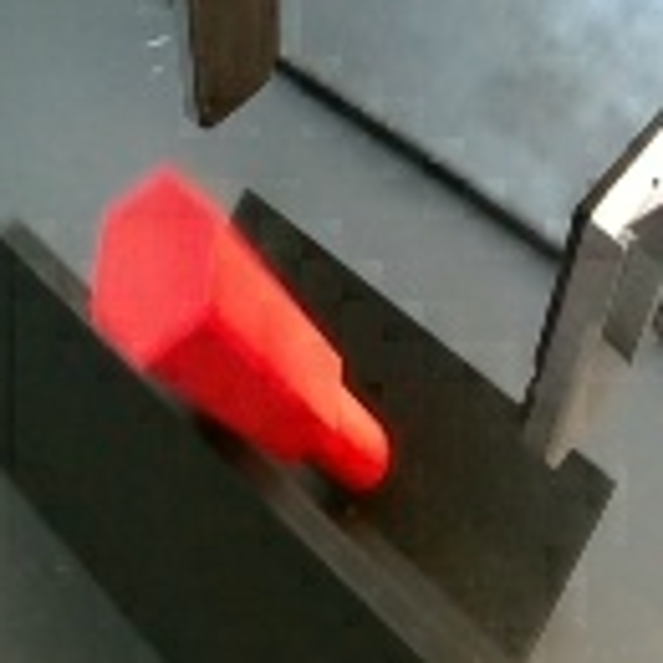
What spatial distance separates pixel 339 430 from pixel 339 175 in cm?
19.3

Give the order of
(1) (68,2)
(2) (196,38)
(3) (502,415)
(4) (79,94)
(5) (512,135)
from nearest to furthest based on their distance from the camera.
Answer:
(2) (196,38)
(3) (502,415)
(4) (79,94)
(5) (512,135)
(1) (68,2)

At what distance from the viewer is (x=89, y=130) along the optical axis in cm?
32.1

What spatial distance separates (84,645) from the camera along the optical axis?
0.545ft

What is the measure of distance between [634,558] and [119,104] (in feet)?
0.800

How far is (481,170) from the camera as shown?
363mm

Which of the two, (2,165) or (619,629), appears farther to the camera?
(2,165)

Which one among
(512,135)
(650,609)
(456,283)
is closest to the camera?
(650,609)

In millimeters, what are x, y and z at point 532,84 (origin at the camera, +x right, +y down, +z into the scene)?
(91, -84, 366)

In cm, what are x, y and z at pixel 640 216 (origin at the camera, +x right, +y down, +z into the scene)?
(3.9, -1.1, 10.2)

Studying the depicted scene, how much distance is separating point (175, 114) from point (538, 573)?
0.760 ft

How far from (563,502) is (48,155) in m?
0.210

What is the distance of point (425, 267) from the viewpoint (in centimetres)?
31.6

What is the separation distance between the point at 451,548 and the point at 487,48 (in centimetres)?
23.4

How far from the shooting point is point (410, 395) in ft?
0.675

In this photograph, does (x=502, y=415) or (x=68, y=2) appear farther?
(x=68, y=2)

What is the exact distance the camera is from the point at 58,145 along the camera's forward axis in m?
0.308

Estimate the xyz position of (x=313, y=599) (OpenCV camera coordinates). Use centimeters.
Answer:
(-0.3, 3.4, 13.4)

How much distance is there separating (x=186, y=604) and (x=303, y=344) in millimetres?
47

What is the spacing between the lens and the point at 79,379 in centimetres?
16.2

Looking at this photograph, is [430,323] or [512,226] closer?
[430,323]

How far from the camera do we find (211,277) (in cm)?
11.5

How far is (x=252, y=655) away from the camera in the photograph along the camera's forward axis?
14.8 cm
